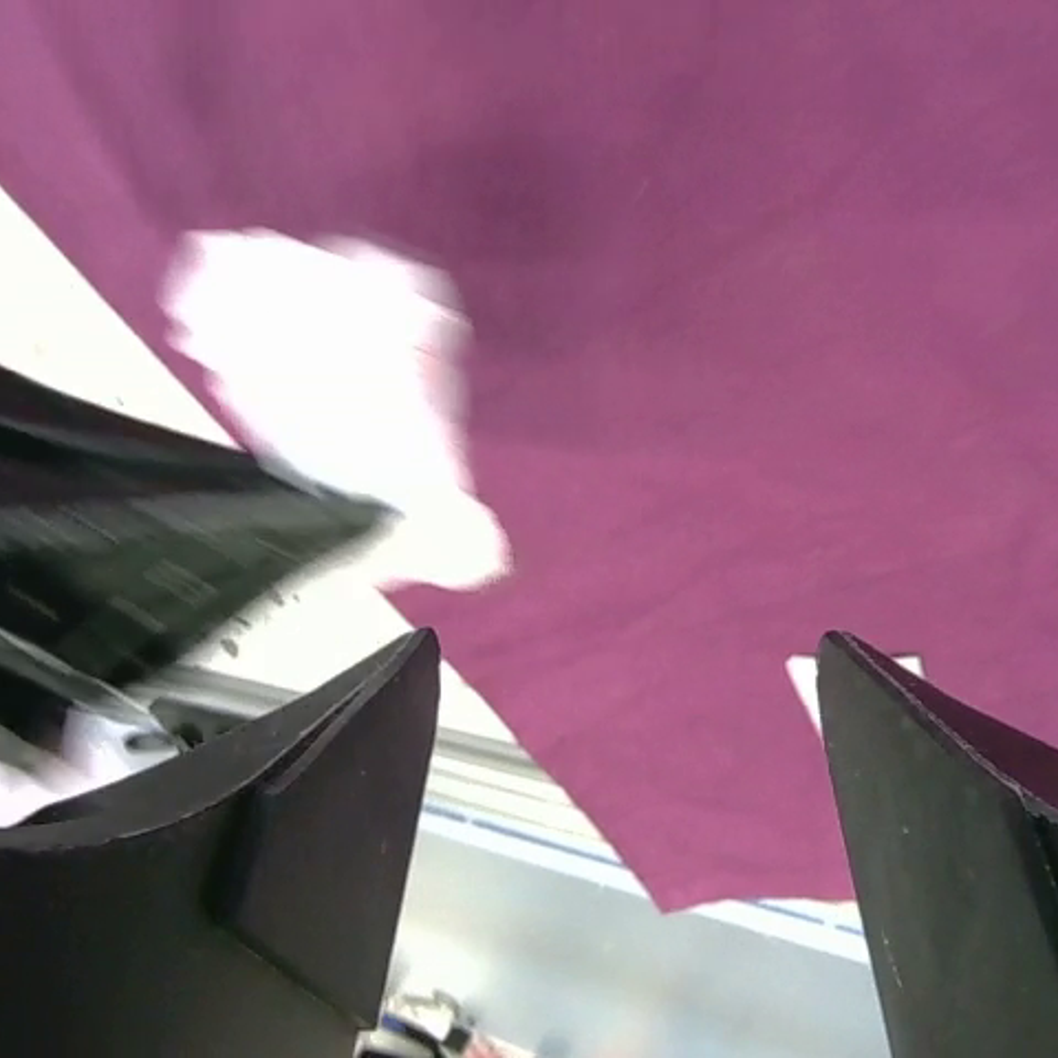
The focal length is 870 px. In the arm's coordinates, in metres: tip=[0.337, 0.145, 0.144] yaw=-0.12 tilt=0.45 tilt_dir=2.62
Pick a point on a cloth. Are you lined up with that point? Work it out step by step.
Cloth: pixel (898, 320)
Going straight down, the gripper lands at: (825, 327)
Gap right in the image ≈ 0.019 m
Gap up in the image ≈ 0.006 m
Image right, in the arm's axes = (cos(yaw), sin(yaw)) = (cos(-0.12), sin(-0.12)) = (0.993, -0.120)
Image up, in the arm's axes = (-sin(yaw), cos(yaw)) = (0.120, 0.993)
Move = gap right · image right + gap up · image up = 0.019 · (0.993, -0.120) + 0.006 · (0.120, 0.993) = (0.020, 0.004) m
Target = tip + move = (0.337, 0.145) + (0.020, 0.004) = (0.357, 0.149) m
Distance to move = √(0.020² + 0.004²) = 0.02040 m
Lined up (within 0.02 m)? 0.02040 ≥ 0.02, so no
